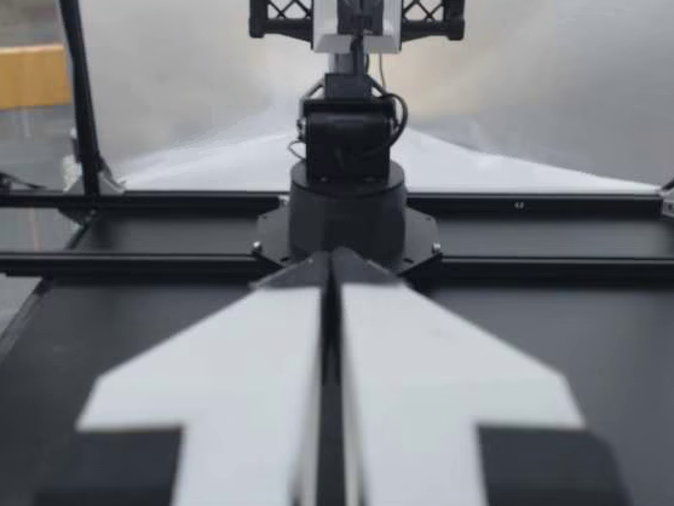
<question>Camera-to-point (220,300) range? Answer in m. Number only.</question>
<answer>0.711</answer>
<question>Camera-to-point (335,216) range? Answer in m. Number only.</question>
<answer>0.633</answer>
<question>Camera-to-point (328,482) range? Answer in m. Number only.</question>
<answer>0.508</answer>
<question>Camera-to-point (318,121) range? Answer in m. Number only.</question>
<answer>0.612</answer>
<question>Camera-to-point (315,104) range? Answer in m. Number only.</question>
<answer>0.621</answer>
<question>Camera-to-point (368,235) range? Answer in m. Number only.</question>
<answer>0.644</answer>
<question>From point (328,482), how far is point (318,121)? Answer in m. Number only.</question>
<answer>0.276</answer>
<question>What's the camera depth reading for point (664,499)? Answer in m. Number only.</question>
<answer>0.492</answer>
